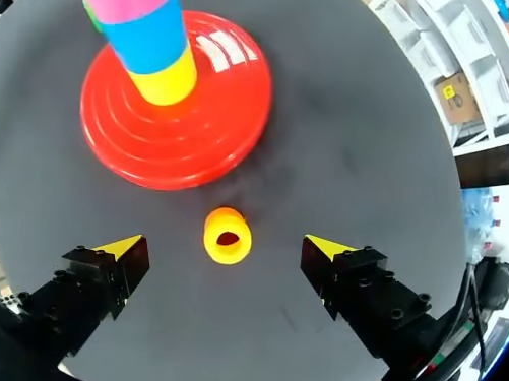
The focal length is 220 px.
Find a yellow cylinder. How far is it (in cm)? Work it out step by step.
Location: (228, 252)
Edges: (204, 236), (251, 236)
Size in the image = 251 - 204 = 47 px
Physical size ≈ 2.7 cm
Distance from the camera = focal length · physical size / size in the image = 220 · 2.7 / 47 = 12.6 cm
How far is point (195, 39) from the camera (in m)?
0.162
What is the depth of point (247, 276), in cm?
16.3
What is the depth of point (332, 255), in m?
0.076
